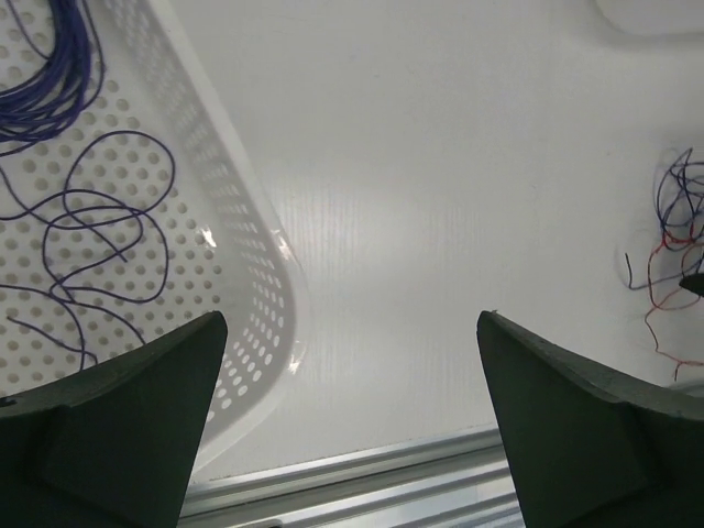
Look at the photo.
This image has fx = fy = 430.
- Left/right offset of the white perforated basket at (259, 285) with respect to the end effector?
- 0.061 m left
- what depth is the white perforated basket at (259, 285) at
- 0.284 m
